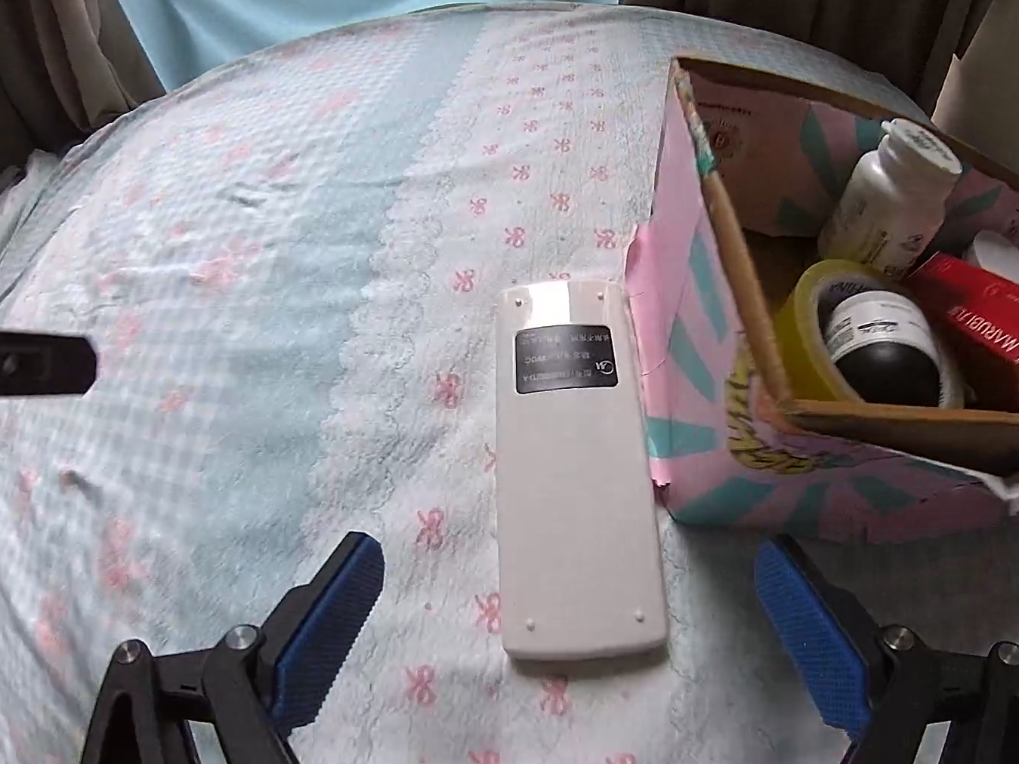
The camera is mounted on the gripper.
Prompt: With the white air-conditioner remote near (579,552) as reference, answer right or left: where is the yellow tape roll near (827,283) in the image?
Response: right

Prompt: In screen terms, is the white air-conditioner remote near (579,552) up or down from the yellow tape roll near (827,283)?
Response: down

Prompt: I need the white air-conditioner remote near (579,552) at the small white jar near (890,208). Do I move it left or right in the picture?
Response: right

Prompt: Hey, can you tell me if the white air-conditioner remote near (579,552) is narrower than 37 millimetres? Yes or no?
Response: no

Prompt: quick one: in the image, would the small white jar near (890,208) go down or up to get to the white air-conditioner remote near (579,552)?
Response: down

